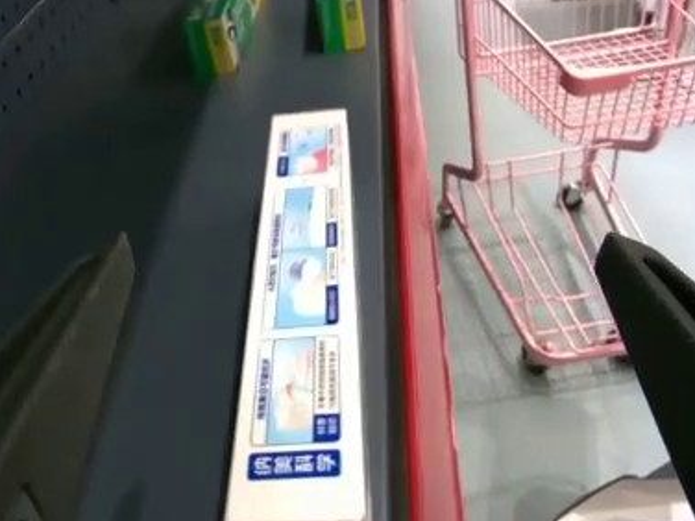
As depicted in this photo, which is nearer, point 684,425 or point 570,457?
point 684,425

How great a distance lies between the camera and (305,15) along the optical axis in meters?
0.595

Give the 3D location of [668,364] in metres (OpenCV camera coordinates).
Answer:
(0.055, 0.018, 0.104)

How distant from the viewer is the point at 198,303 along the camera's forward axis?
1.064ft

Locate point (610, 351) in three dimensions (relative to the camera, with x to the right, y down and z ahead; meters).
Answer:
(0.528, 0.184, 1.218)

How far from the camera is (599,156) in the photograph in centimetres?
152.9

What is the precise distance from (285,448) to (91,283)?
99 mm

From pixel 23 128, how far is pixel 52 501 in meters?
0.479

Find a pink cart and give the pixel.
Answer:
(601, 102)

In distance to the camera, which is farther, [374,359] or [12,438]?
[374,359]

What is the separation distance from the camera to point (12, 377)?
0.084 m

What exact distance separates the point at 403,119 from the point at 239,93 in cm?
14.9

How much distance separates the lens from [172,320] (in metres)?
0.319

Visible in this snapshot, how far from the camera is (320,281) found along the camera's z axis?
9.20 inches

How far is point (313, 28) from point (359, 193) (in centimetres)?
26.7

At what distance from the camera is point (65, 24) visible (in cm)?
56.5

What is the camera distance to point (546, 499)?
111.5cm

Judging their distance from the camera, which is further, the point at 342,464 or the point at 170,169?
the point at 170,169
